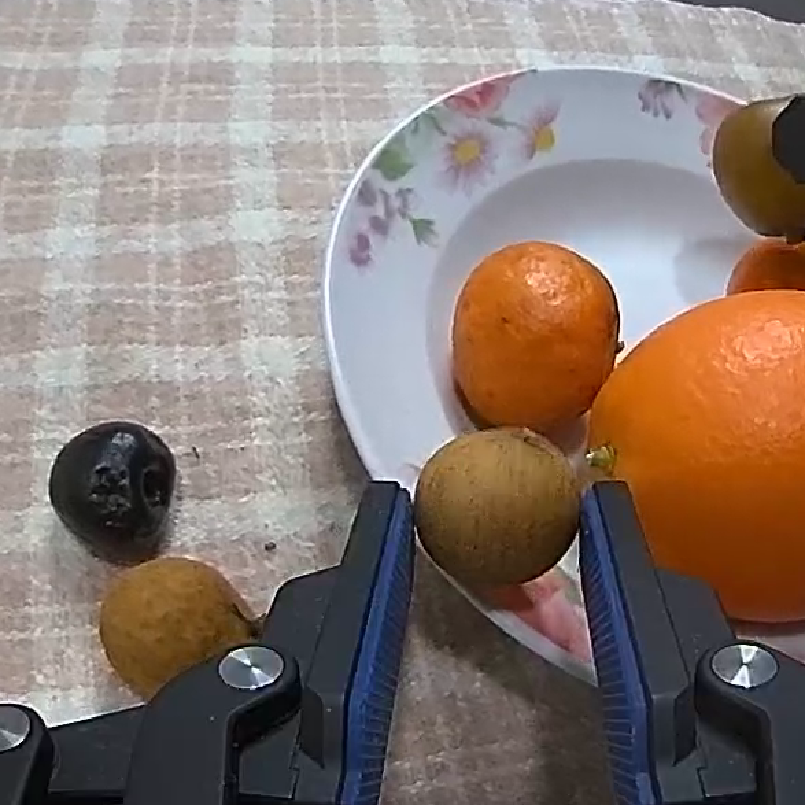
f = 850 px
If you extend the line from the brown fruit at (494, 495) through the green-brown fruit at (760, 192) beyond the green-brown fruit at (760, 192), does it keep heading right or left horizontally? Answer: Right
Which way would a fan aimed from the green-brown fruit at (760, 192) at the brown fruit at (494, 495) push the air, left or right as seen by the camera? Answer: Left
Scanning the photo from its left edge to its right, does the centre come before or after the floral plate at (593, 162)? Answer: Before
